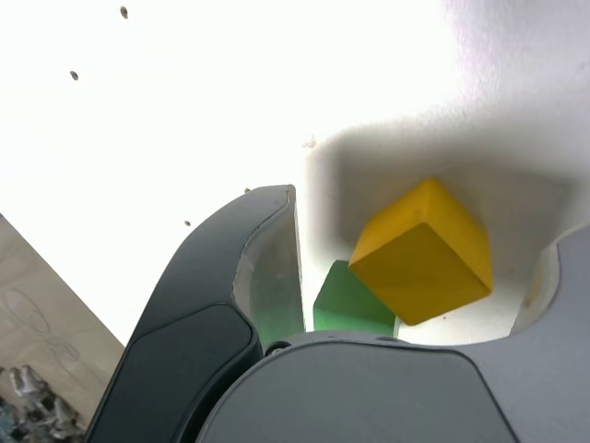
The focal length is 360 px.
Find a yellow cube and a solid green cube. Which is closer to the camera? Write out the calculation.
Yellow cube: at (422, 258), depth ≈ 13.8 cm
Solid green cube: at (345, 305), depth ≈ 17.6 cm
Depths: 13.8 < 17.6
Closer: yellow cube
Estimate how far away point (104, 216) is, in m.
0.27
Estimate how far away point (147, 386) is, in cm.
6.2
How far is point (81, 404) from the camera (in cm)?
304.1
